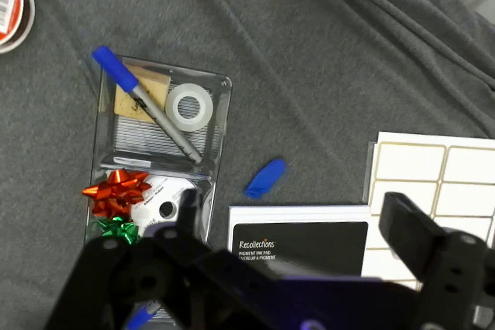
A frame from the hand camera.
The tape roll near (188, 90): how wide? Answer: 53 mm.
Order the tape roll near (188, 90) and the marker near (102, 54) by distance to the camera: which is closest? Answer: The marker.
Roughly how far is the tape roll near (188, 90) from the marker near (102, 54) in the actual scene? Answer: 99 mm.
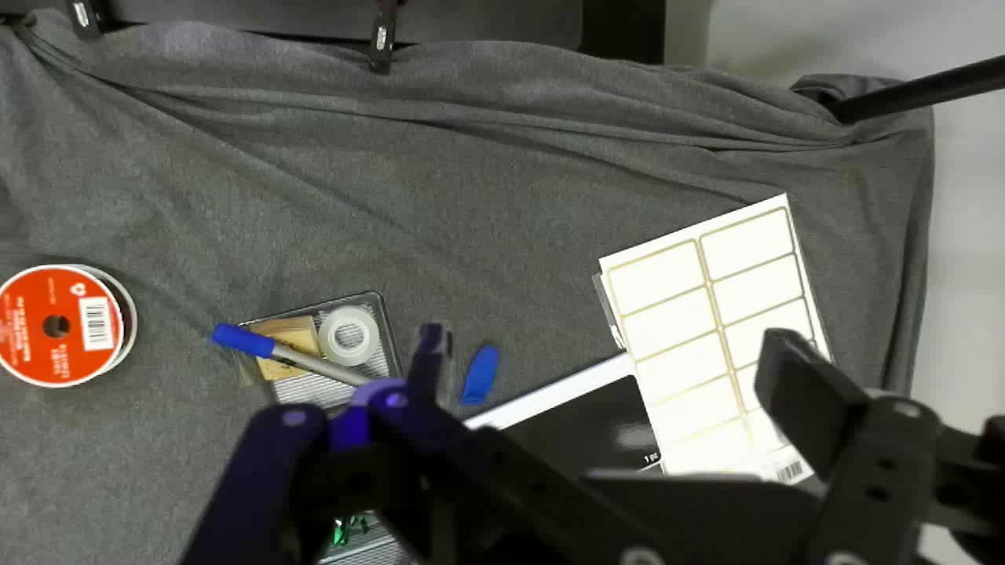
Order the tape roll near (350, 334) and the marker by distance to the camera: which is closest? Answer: The marker.
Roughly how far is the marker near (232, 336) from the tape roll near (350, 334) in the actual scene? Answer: 103 mm.
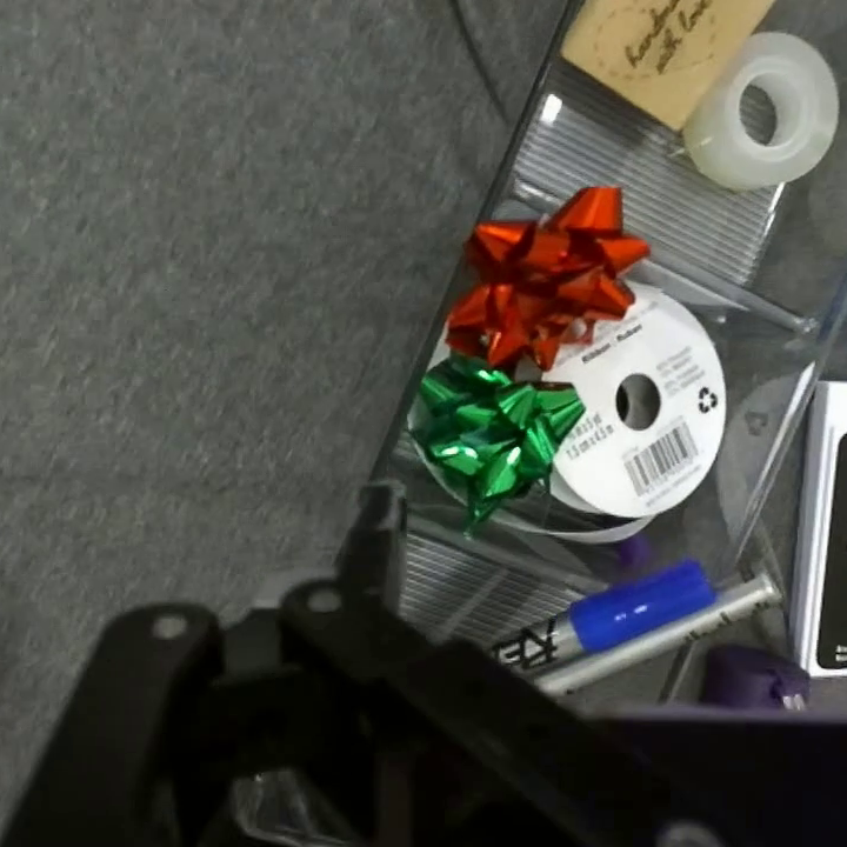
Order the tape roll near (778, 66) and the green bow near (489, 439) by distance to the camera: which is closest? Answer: The green bow.
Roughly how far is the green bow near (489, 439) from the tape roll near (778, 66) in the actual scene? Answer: 176 mm.
